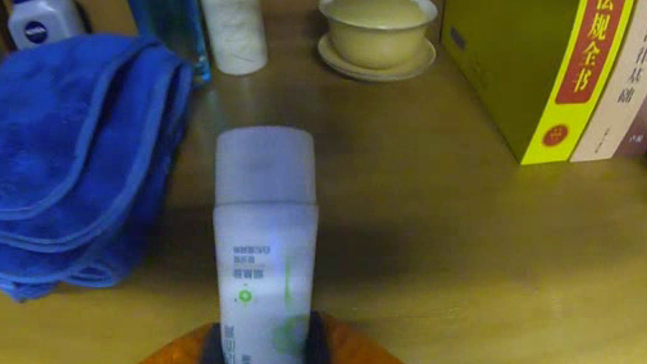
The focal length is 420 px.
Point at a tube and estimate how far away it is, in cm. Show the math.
Location: (264, 246)
Edge pixels: (219, 300), (310, 300)
Size in pixels = 310 - 219 = 91 px
Actual size ≈ 2.8 cm
Distance = focal length · actual size / size in pixels = 420 · 2.8 / 91 = 12.9 cm
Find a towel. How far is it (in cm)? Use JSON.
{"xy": [50, 155], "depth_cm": 21.1}
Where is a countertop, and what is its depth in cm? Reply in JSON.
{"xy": [459, 258], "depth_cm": 25.4}
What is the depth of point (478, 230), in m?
0.267
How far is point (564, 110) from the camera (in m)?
0.258
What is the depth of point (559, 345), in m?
0.190
